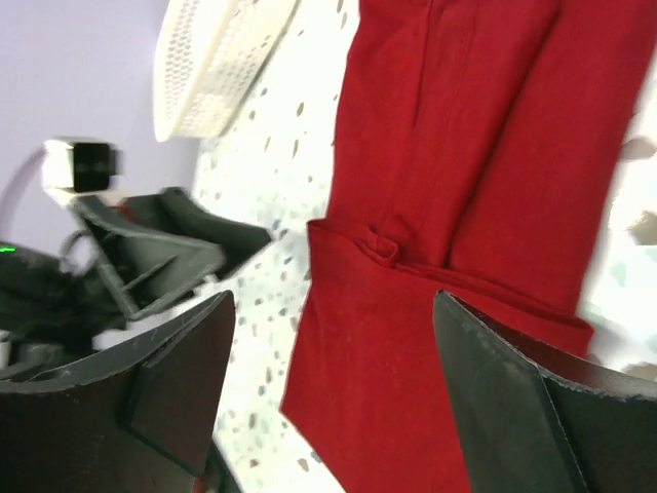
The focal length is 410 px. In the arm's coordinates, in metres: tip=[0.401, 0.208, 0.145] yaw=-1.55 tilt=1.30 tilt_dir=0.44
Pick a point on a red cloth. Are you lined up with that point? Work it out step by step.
Red cloth: pixel (485, 113)
Going straight down, the gripper lands at: (513, 311)
Gap right in the picture ~ -0.006 m
Gap up in the picture ~ 0.117 m
Picture right, in the arm's axes = (cos(yaw), sin(yaw)) = (cos(-1.55), sin(-1.55)) = (0.021, -1.000)
Picture up, in the arm's axes = (-sin(yaw), cos(yaw)) = (1.000, 0.021)
Move = gap right * picture right + gap up * picture up = -0.006 * (0.021, -1.000) + 0.117 * (1.000, 0.021) = (0.117, 0.008) m
New position = tip + move = (0.401, 0.208) + (0.117, 0.008) = (0.518, 0.216) m
Length of the move = sqrt(0.117**2 + 0.008**2) = 0.117 m
Lined up (within 0.02 m)? 0.117 >= 0.02, so no
